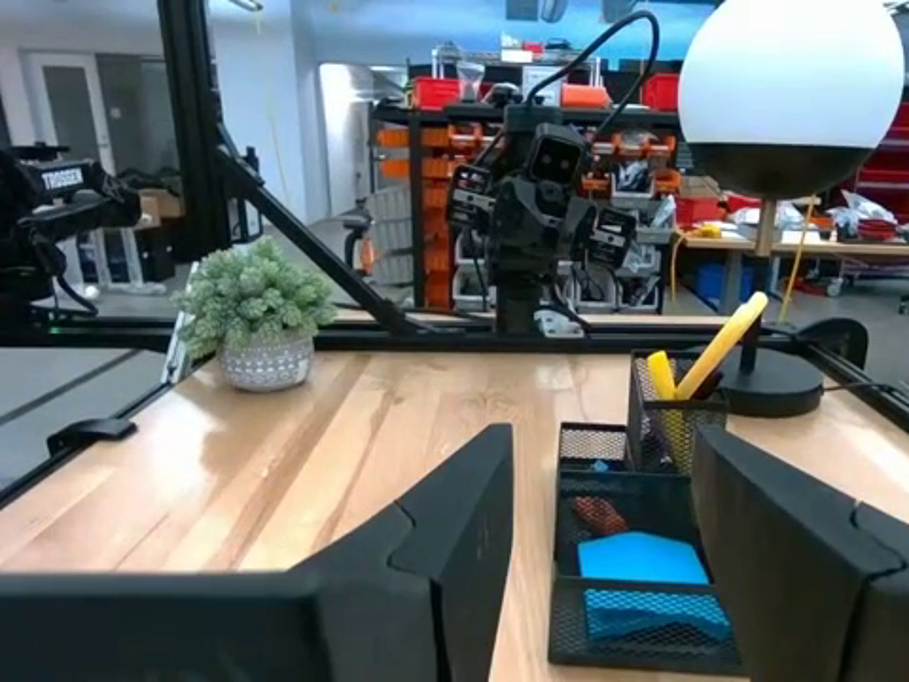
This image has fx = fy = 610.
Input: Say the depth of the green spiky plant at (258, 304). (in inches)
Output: 22.4 in.
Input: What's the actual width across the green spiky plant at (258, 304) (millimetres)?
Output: 92 mm.
